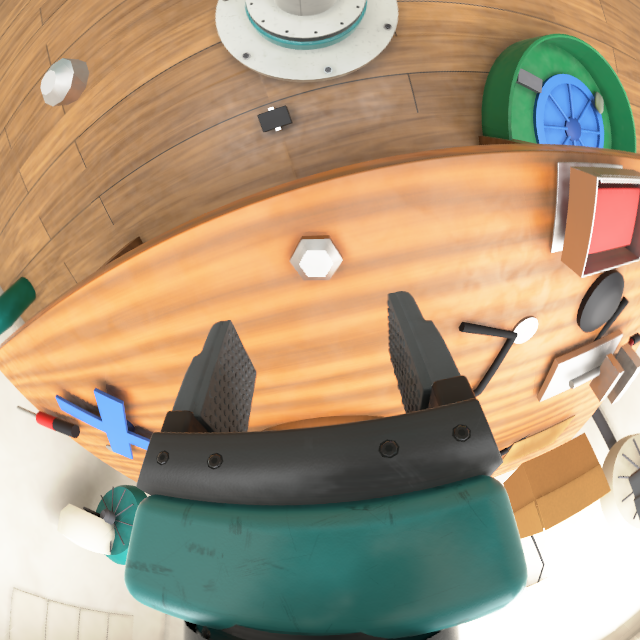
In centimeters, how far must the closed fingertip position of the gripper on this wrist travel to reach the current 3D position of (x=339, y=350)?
17.3

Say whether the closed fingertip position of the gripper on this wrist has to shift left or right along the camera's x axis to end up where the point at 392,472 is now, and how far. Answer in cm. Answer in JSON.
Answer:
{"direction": "right", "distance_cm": 1.8}

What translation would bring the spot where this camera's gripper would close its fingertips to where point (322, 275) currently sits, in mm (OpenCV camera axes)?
(5, -45, 95)

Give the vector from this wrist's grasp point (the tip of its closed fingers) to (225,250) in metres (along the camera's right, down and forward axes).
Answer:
(-0.079, -0.068, 0.092)

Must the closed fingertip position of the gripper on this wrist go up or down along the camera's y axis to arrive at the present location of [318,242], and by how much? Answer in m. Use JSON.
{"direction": "up", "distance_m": 0.069}

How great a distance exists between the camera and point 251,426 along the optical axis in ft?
1.323

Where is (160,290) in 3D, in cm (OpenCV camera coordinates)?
(-16.0, -3.0, 24.5)

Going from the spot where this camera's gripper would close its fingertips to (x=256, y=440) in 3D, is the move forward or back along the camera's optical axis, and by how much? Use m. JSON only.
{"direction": "back", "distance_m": 0.066}

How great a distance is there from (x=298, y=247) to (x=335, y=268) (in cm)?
3.6

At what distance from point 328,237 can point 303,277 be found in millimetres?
40

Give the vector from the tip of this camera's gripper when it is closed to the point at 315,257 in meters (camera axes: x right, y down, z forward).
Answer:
(-0.001, -0.058, 0.085)

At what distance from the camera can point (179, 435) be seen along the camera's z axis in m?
0.068

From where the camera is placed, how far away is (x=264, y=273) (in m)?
0.239

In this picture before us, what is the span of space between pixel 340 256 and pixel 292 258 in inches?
1.55

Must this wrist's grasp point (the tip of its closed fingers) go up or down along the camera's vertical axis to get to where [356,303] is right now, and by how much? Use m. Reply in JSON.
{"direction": "up", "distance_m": 0.024}

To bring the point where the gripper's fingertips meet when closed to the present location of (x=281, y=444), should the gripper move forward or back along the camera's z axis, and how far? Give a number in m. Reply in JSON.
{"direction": "back", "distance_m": 0.068}

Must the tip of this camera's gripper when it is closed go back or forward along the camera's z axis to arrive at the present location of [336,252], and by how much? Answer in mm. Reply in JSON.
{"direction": "forward", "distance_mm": 88}

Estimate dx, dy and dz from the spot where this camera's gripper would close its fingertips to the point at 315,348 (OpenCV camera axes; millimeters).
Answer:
(-2, 22, 167)

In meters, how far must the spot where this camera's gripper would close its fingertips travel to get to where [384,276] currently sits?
0.137

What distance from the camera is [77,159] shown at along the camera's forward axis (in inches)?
25.99
